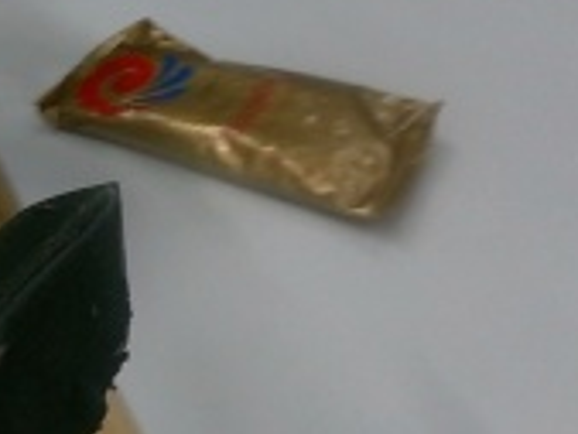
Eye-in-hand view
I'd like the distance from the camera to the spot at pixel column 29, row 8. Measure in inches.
It's roughly 19.9 in from the lens.
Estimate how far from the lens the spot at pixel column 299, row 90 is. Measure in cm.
38.5 cm, roughly.
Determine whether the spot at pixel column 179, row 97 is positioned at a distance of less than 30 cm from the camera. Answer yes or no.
no
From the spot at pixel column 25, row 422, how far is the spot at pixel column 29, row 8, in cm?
Just about 48.6 cm.
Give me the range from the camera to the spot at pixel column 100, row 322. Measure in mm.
86 mm, roughly.
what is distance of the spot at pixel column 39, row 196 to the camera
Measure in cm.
36.0 cm or so.
